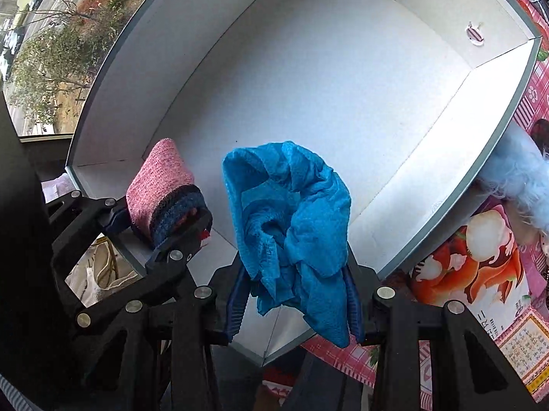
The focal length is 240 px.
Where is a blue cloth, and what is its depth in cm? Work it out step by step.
Location: (290, 203)
Edge pixels: (240, 256), (346, 238)
Span in pixels = √((346 − 240)² + (256 − 238)²) = 108 px
True span ≈ 4.1 cm
Distance from the camera = focal length × true span / span in pixels = 240 × 4.1 / 108 = 9.1 cm
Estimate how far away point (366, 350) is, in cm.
20.7
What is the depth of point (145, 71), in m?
0.13
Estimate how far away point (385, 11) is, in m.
0.16
